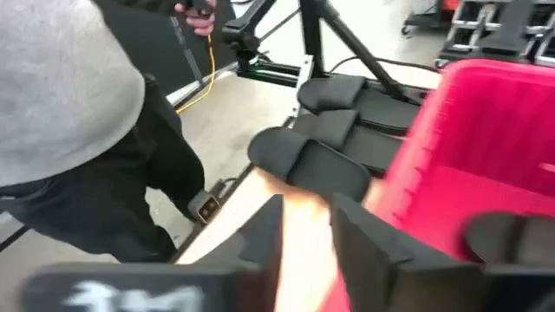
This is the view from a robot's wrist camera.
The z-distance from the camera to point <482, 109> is forty centimetres.
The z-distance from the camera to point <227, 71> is two hundred seventy centimetres.
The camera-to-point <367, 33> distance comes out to two hundred sixty centimetres.
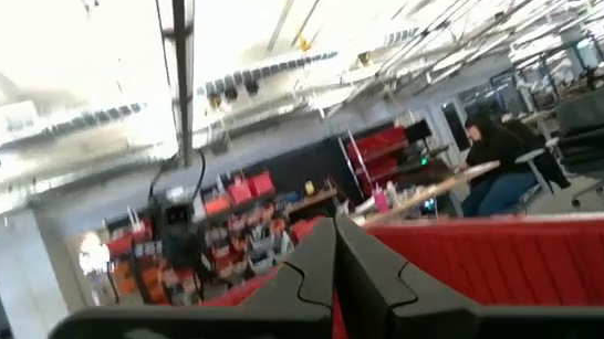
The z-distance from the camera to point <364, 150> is five hundred fifty-six centimetres.
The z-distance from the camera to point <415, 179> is three hundred twelve centimetres.
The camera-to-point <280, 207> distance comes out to two hundred fifty-five centimetres.
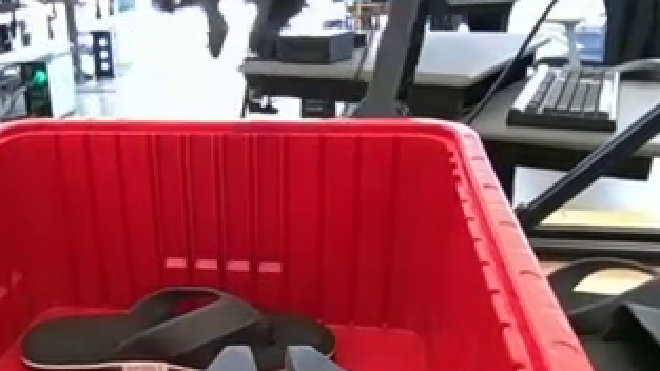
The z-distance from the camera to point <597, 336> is sixty-one centimetres.
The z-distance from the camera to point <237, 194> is sixty-three centimetres.
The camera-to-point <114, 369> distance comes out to fifty-six centimetres.
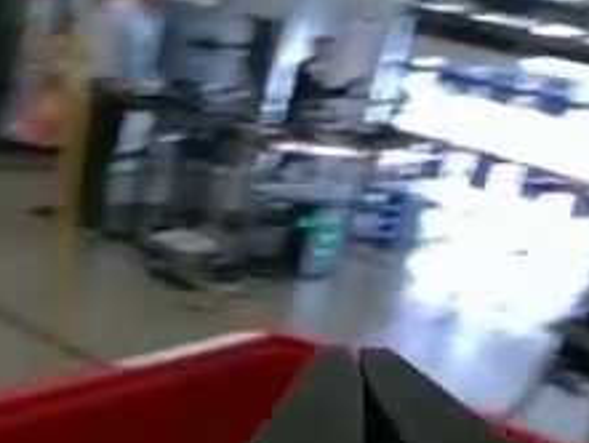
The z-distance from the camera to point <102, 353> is three hundred twenty-two centimetres.
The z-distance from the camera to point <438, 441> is eight centimetres.
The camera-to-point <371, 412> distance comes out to nine centimetres.
